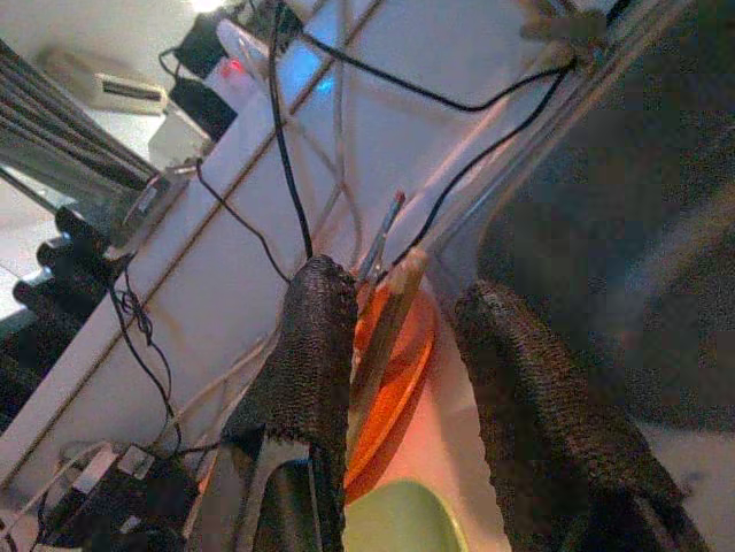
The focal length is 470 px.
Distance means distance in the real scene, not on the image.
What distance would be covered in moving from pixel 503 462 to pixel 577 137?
405 mm

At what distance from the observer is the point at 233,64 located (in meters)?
0.505

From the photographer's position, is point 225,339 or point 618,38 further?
point 225,339

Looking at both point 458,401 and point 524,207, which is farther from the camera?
point 524,207

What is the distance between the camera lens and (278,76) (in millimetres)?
464

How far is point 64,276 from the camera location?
58.8 cm

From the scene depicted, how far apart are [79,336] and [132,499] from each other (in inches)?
7.89

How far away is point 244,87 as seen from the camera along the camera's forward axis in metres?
0.520

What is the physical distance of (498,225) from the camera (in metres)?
0.412

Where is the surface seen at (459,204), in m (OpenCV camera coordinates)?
(0.093, -0.081, 0.490)

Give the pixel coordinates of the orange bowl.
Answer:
(396,346)

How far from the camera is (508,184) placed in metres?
0.430

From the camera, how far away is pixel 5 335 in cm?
61.2

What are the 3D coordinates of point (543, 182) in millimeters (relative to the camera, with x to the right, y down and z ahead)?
(156, -90, 419)

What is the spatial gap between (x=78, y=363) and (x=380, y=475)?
1.530ft

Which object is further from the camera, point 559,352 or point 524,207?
point 524,207

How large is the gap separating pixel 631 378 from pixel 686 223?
160 mm

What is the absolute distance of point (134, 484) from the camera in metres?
0.542
